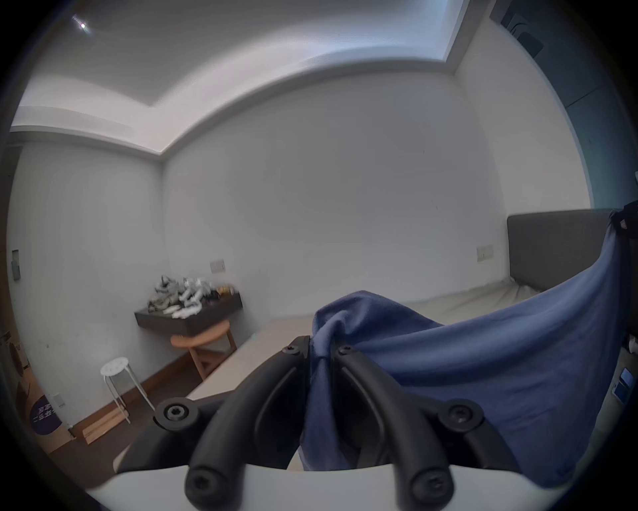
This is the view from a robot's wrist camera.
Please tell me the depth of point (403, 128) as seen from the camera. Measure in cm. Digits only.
108.6
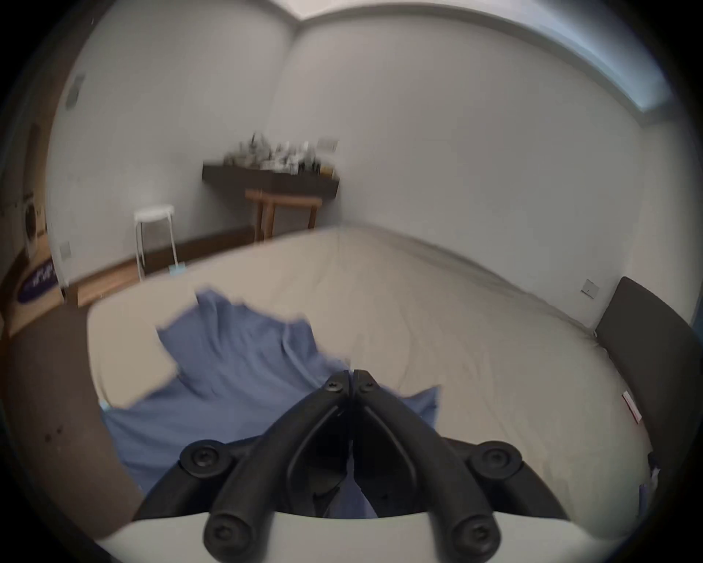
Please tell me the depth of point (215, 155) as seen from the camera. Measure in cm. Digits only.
124.2
